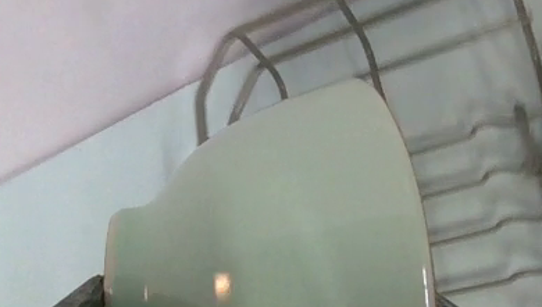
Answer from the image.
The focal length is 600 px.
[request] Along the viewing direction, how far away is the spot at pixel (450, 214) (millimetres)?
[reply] 337 mm.
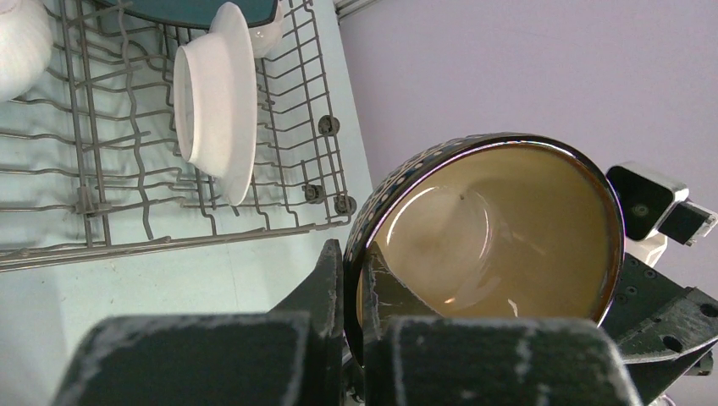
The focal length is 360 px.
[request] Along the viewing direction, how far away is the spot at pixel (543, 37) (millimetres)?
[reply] 713 mm.
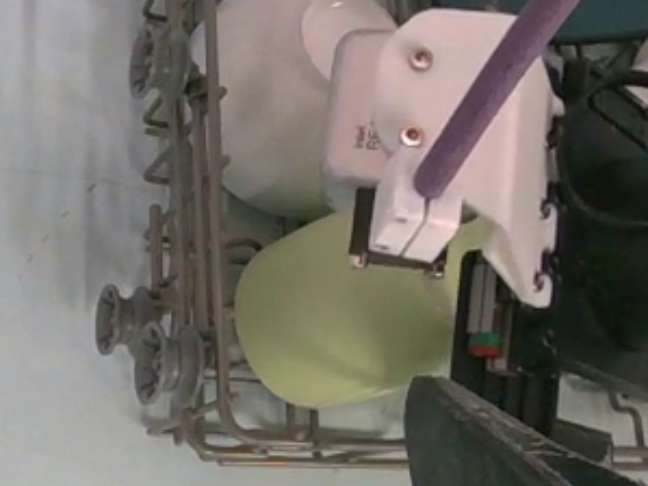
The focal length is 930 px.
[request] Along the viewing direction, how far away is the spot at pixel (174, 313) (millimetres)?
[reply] 349 mm.
